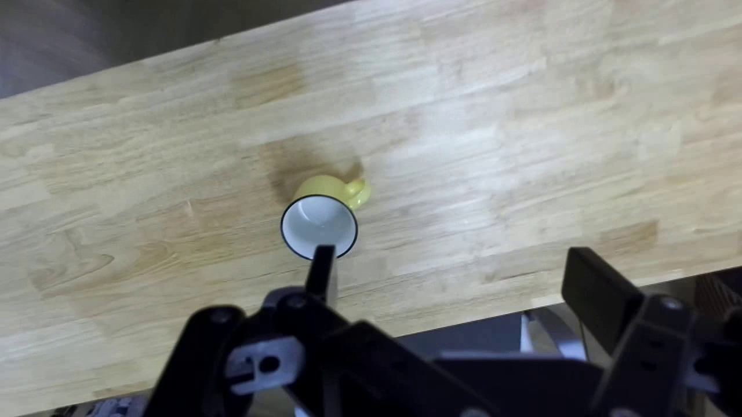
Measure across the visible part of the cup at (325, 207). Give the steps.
Actual span ≈ 11.2 cm
Endpoints: (310, 259), (334, 177)
Span in the image = √((334 - 310)² + (259 - 177)²) = 85 px
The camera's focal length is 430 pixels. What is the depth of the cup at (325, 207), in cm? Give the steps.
Depth = focal length × actual span / span in the image = 430 × 11.2 / 85 = 56.7 cm
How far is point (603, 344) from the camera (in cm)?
13.5
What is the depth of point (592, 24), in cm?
51.5
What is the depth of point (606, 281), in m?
0.132
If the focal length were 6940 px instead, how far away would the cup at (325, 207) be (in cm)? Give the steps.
Depth = focal length × actual span / span in the image = 6940 × 11.2 / 85 = 914.4 cm
